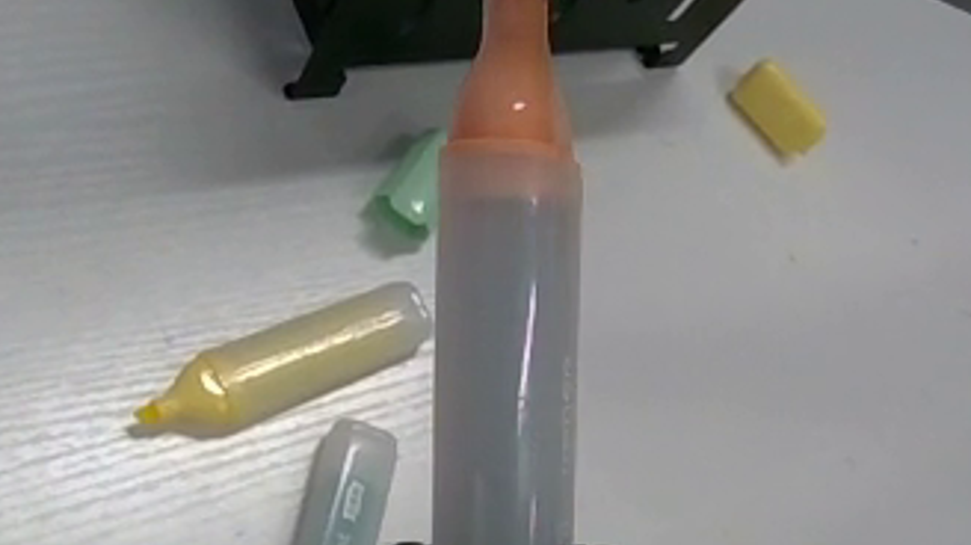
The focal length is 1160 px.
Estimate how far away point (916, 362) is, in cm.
51.8
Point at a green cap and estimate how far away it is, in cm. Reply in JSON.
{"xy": [404, 185], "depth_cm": 39.6}
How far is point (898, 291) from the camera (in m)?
0.528
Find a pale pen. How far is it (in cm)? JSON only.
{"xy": [336, 528], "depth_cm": 34.9}
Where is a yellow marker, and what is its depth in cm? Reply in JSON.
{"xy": [291, 359], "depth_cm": 35.9}
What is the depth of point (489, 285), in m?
0.123
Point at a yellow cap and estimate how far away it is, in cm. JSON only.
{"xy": [780, 102], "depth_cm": 50.6}
